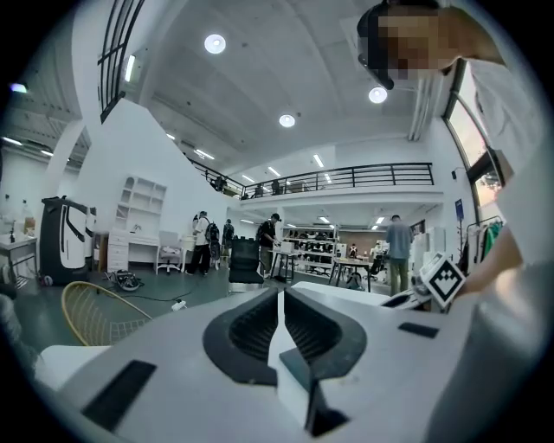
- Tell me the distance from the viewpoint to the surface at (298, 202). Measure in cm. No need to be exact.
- around 460 centimeters
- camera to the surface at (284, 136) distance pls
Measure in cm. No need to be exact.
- around 561 centimeters
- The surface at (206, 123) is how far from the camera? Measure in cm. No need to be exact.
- around 491 centimeters
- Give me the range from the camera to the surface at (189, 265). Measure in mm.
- around 2631 millimeters
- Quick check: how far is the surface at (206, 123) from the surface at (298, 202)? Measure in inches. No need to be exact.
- around 231 inches
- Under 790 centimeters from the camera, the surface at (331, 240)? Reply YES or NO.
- YES
